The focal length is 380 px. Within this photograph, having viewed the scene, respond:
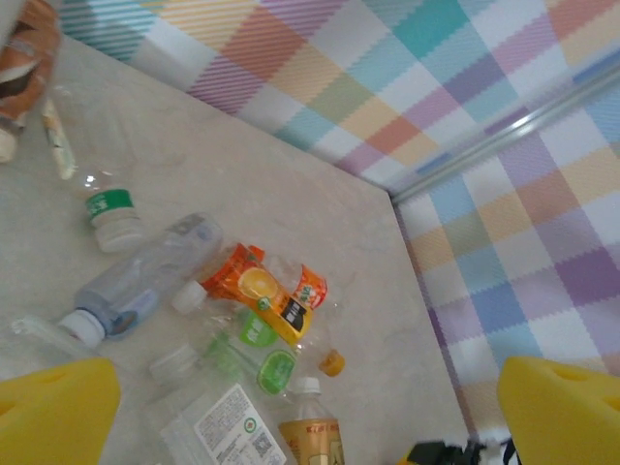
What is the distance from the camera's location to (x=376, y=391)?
572 mm

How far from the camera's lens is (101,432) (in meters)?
0.09

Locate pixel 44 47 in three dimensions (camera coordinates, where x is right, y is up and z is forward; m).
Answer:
(-0.241, 0.172, 0.348)

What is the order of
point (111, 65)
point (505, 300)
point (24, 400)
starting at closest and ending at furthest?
point (24, 400), point (111, 65), point (505, 300)

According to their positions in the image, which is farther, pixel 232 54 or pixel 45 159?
pixel 232 54

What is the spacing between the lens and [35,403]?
0.07m

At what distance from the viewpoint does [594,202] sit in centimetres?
71.3

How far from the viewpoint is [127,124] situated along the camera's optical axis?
451 mm

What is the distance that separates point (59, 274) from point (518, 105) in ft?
2.75

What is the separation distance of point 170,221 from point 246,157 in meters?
0.20

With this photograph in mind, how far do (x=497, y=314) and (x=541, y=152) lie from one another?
35.2cm

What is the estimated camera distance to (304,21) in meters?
0.51

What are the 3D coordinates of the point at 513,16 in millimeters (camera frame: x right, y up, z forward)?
(317, 328, 569)

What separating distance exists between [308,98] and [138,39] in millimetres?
266

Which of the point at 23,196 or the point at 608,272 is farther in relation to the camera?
the point at 608,272

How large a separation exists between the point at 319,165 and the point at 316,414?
484mm

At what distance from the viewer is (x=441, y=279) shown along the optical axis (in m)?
0.89

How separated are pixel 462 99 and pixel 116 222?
0.65 metres

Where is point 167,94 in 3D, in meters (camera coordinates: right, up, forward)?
(-0.190, 0.193, 0.523)

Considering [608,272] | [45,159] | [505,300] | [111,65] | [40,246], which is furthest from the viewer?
[505,300]

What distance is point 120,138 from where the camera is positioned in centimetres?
38.0

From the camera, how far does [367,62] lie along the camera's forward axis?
0.59 metres

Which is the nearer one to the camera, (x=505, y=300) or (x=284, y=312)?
(x=284, y=312)
